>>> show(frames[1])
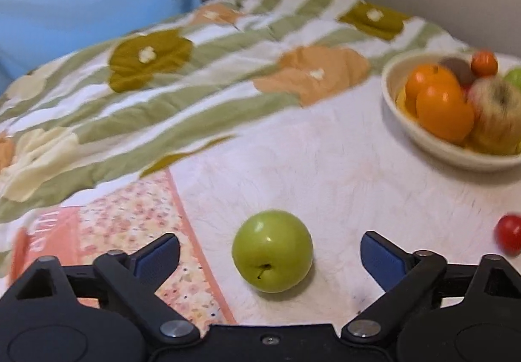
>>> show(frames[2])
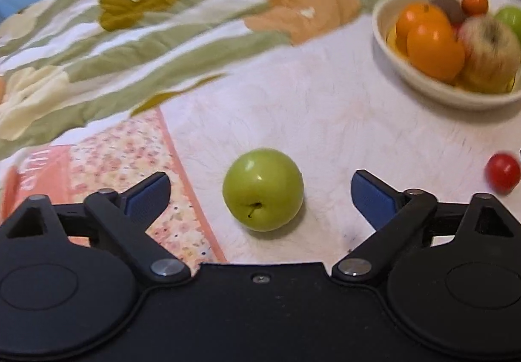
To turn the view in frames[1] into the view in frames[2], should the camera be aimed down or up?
down
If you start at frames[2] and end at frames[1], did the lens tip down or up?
up
